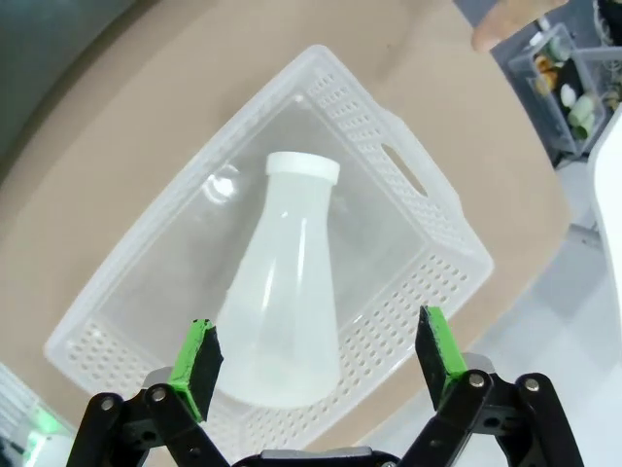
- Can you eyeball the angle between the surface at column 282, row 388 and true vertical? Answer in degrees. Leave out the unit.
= 70
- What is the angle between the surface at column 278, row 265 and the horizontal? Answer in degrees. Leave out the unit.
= 25
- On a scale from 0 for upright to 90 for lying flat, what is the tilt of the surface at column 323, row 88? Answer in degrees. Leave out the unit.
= 4
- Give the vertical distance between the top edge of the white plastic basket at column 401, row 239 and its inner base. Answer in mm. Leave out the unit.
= 75
